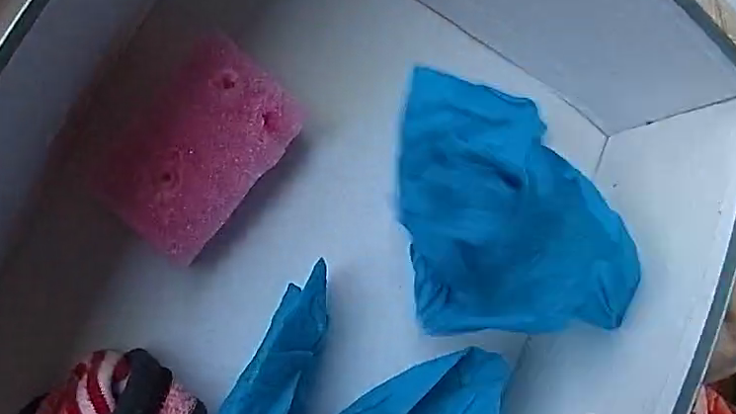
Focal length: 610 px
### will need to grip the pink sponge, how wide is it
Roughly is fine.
45 millimetres

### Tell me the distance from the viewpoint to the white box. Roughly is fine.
189 millimetres

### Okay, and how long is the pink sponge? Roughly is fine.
68 millimetres

